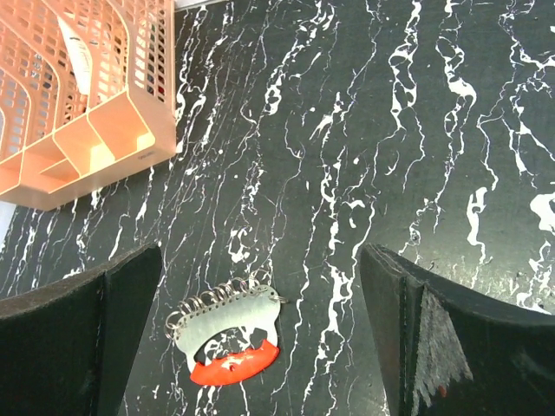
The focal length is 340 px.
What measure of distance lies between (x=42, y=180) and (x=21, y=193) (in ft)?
0.133

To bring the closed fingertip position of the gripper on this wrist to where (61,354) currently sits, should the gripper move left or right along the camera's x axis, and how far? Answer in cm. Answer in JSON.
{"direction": "left", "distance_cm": 4.0}

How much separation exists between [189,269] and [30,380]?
37.7cm

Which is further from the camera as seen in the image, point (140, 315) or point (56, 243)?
point (56, 243)

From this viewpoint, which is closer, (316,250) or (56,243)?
(316,250)

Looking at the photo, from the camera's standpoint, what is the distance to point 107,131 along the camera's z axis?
497 mm

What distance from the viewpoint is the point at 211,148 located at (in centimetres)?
47.0

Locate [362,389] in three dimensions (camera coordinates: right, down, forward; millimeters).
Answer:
(76, 161, 306)

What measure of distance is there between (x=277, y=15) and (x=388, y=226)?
1.122ft

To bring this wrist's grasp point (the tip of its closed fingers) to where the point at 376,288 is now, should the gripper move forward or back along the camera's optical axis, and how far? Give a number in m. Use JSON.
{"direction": "back", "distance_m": 0.023}

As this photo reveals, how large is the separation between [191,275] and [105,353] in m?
0.346

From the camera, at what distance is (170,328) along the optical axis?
1.356 feet

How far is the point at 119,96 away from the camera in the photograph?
17.87 inches

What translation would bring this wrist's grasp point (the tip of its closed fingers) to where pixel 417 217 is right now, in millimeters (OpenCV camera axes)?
(139, -11, 171)

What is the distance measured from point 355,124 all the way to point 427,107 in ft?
0.243

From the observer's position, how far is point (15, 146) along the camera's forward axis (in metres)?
0.605

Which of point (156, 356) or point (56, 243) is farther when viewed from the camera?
point (56, 243)

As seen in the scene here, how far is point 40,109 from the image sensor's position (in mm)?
583

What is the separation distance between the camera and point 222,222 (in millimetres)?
429

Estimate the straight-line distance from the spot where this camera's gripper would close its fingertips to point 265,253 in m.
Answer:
0.241

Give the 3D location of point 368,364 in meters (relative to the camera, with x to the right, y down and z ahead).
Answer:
(0.082, 0.140, 0.309)

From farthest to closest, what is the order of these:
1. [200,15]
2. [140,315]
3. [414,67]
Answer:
[200,15], [414,67], [140,315]

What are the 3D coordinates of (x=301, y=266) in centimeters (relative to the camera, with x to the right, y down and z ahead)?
(2.5, 5.9, 36.4)

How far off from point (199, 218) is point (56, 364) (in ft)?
1.248

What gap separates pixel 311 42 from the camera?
0.434m

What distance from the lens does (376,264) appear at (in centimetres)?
12.5

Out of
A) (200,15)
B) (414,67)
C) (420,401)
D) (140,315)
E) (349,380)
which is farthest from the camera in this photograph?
(200,15)
